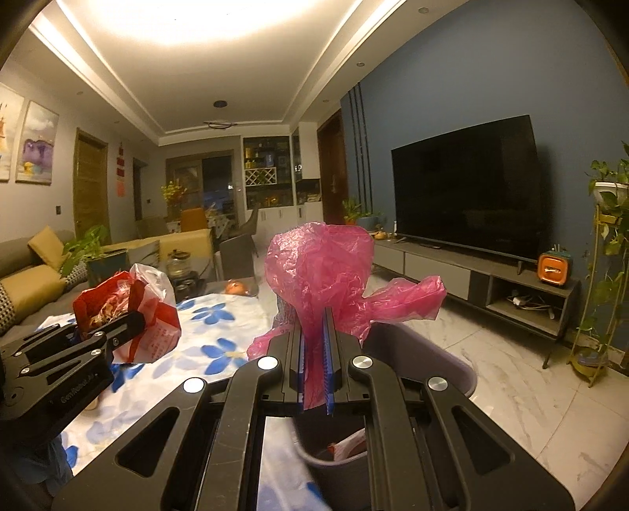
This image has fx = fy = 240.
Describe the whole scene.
This is a bright living room with a sofa and a cloth-covered table on the left and a low media cabinet against a blue wall on the right. In the foreground, black gripper jaws hold crumpled plastic, and there are potted plants around the room.
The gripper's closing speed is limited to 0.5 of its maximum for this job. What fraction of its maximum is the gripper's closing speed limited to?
0.5 of its maximum
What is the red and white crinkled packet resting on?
It is on the table covered with a white cloth with blue flowers.
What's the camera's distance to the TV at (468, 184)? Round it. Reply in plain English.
It's 4 ft away.
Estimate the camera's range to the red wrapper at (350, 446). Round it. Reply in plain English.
Approximately 1 ft.
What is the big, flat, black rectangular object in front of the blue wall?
It is a television with its screen dark.
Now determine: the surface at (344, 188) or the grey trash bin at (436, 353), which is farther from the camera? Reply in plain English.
The farther one is the surface at (344, 188).
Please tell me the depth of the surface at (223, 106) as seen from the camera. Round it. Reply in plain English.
About 11 ft.
